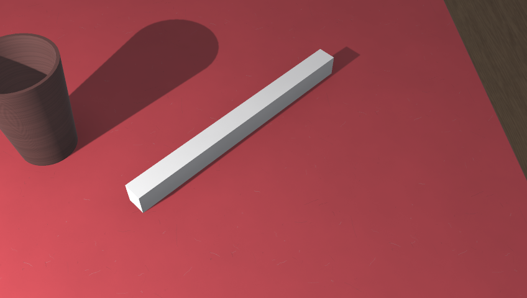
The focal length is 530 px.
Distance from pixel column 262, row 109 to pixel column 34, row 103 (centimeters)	20.4cm
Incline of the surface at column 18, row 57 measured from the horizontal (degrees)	83 deg
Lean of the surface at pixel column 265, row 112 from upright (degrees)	0 deg
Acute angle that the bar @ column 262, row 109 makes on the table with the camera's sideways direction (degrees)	45 deg
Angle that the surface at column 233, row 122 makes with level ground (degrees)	0 deg
